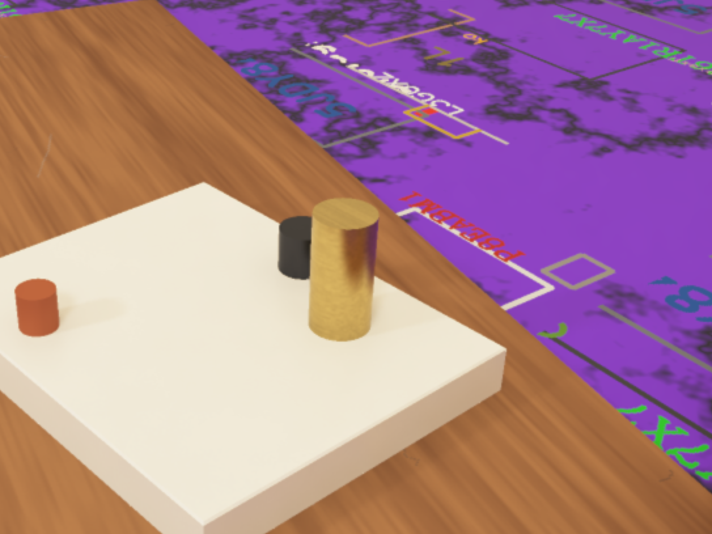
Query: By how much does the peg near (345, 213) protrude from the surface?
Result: around 2.9 cm
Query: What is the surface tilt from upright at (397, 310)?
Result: around 90°
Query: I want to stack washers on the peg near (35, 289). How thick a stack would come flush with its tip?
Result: around 1.0 cm
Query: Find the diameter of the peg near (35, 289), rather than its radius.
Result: around 0.9 cm
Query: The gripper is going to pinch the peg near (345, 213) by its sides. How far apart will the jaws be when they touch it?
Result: around 1.4 cm
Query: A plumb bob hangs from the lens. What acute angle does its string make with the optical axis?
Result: around 59°
